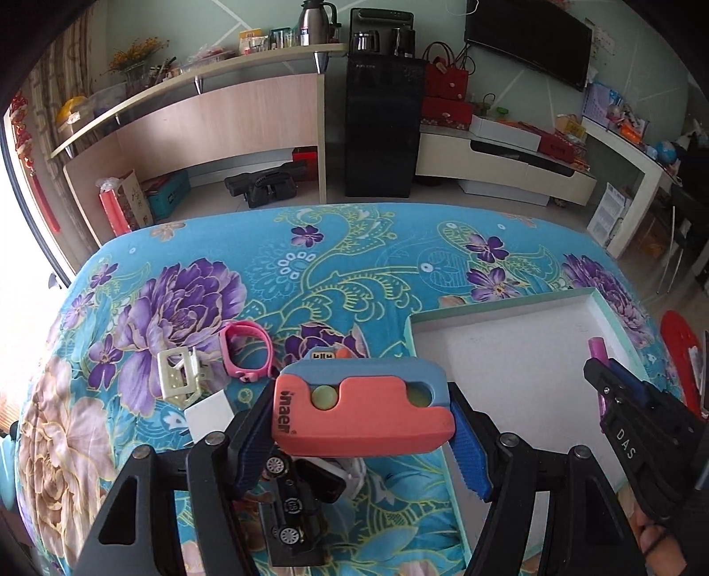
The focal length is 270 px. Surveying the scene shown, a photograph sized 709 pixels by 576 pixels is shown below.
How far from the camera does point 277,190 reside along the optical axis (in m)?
1.089

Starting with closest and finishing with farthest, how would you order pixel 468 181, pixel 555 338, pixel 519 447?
1. pixel 519 447
2. pixel 555 338
3. pixel 468 181

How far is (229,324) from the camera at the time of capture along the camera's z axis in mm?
240

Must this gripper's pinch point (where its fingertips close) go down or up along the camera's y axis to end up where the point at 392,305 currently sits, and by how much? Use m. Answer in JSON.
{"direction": "up", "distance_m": 0.042}

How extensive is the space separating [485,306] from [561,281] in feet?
0.600

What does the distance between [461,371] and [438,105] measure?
4.584 feet

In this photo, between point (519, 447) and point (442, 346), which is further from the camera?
point (442, 346)

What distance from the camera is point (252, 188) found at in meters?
1.060

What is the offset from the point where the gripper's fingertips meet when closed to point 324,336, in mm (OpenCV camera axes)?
(-34, -12, 130)

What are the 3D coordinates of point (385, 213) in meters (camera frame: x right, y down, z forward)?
(0.038, -0.144, 0.378)

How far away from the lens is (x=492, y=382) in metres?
0.227

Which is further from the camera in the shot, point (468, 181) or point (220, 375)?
point (468, 181)

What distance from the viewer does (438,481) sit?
17.5 centimetres

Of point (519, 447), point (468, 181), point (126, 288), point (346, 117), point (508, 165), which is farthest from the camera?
point (468, 181)

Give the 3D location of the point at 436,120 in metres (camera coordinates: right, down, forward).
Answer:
(0.393, -0.989, 1.106)

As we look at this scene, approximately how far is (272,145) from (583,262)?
1.381 meters

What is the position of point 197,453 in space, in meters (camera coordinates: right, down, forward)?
(-0.046, 0.040, 0.060)

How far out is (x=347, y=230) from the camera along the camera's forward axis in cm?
34.9

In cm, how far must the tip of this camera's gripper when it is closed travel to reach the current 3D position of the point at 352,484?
7.7

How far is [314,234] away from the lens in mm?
342

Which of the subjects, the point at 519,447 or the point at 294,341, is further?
the point at 294,341

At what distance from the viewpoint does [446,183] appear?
1408 millimetres

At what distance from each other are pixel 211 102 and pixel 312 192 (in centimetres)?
73.9

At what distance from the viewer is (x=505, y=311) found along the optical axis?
26.5cm

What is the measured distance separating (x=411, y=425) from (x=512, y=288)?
0.284 meters

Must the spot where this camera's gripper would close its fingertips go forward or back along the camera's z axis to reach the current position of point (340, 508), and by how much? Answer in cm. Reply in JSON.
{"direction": "forward", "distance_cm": 3.2}

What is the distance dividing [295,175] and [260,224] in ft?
3.087
